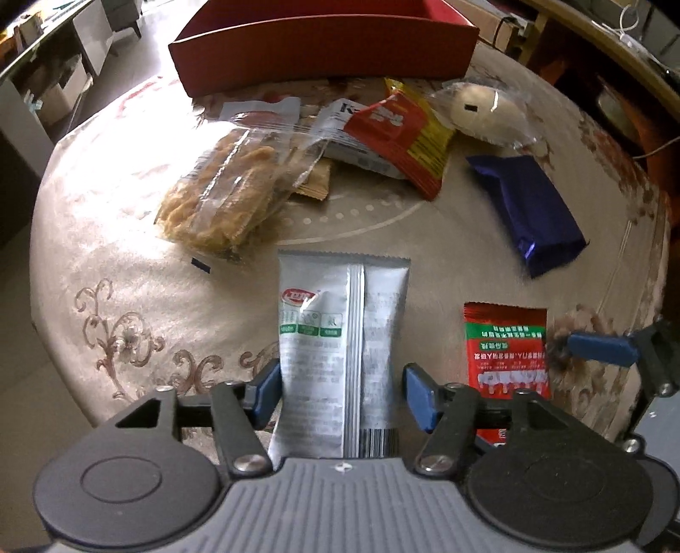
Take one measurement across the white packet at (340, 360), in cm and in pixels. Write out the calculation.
True size ~ 4.9 cm
Opposite edges: (280, 357), (391, 363)
Size in pixels = sqrt((391 - 280)**2 + (363 - 357)**2) = 111 px
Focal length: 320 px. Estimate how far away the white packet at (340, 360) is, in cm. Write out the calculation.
Depth = focal length * true size / size in pixels = 320 * 4.9 / 111 = 14.1 cm
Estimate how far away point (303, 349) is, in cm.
13.7
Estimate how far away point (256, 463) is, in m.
0.06
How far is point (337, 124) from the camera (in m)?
0.19
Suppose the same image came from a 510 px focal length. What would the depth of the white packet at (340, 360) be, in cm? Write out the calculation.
Depth = focal length * true size / size in pixels = 510 * 4.9 / 111 = 22.5 cm
